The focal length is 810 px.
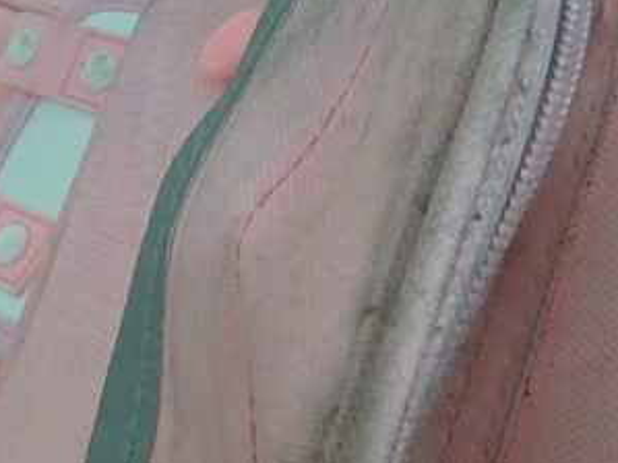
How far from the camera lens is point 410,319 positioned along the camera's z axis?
3.08 inches

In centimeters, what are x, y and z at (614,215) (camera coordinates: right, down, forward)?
(3.4, -0.2, 9.1)

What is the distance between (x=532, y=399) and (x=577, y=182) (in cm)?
2.6

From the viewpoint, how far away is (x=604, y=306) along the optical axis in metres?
0.088

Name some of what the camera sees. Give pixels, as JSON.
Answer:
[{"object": "student bag", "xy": [284, 228]}]

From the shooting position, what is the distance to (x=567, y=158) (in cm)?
9.6

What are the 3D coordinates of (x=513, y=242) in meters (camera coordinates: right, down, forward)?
(0.024, 0.001, 0.095)

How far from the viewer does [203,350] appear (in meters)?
0.115

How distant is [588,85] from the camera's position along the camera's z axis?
98 mm

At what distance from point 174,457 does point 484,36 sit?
7.3cm

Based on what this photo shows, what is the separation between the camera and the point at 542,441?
0.086 m

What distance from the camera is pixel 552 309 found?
0.091 meters

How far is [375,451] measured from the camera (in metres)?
0.075
